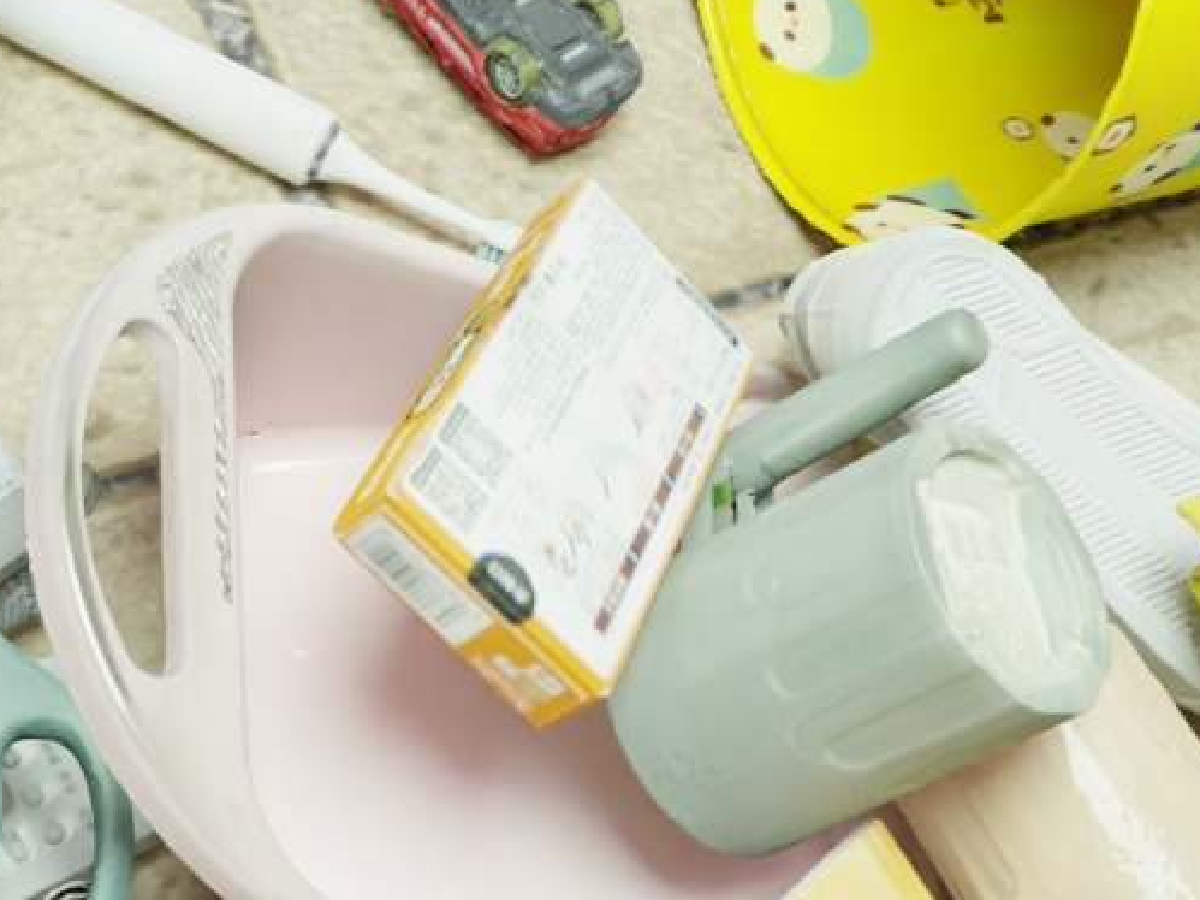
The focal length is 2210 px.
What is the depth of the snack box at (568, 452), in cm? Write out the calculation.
Opposite edges: (679, 271), (439, 639)
Real size ~ 11.5 cm
Size in the image = sqrt((679 - 439)**2 + (639 - 271)**2) = 439 px
Distance = focal length * real size / size in the image = 2210 * 11.5 / 439 = 57.9 cm
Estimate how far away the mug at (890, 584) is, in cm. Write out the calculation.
Opposite edges: (609, 719), (1063, 507)
Real size ~ 13.0 cm
Size in the image = sqrt((1063 - 609)**2 + (719 - 507)**2) = 501 px
Distance = focal length * real size / size in the image = 2210 * 13.0 / 501 = 57.3 cm
